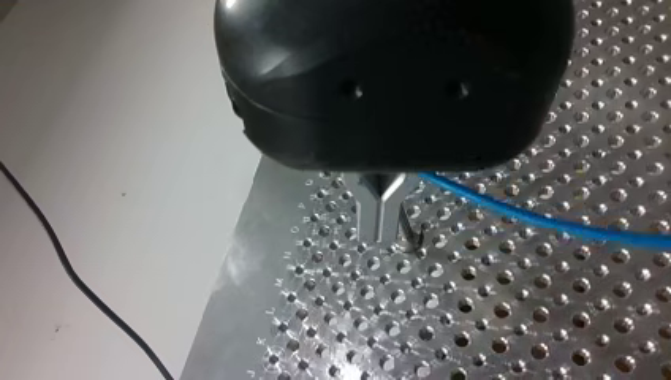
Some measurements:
Q1. I want to know how far the spot at pixel [530, 168] is from the camera.
A1. Roughly 0.311 m

Q2. Is the gap between the camera and the spot at pixel [470, 347] smaller than 0.1 m?
A2. No

Q3. what's the real distance the spot at pixel [426, 300] to the spot at pixel [530, 168]
A3. Roughly 0.110 m

